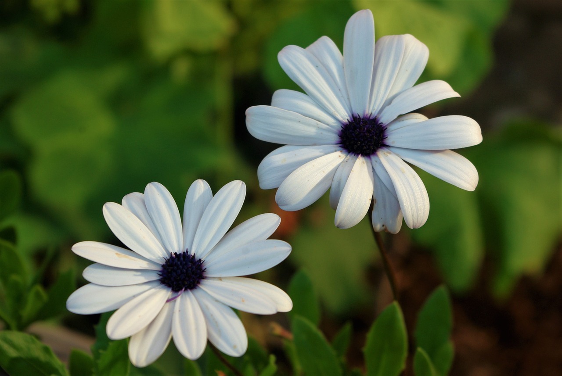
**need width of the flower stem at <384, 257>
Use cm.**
The real width of the flower stem at <384, 257> is roughly 0.2 cm.

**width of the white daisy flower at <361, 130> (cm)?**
The white daisy flower at <361, 130> is approximately 5.7 cm in width.

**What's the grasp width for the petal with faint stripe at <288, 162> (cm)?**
To fit around the petal with faint stripe at <288, 162>, the fingers should spread 0.7 cm.

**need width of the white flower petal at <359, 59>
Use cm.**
The physical width of the white flower petal at <359, 59> comes out to 0.8 cm.

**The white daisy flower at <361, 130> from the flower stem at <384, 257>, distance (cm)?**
The flower stem at <384, 257> lies at a distance from the white daisy flower at <361, 130> of about 3.4 cm.

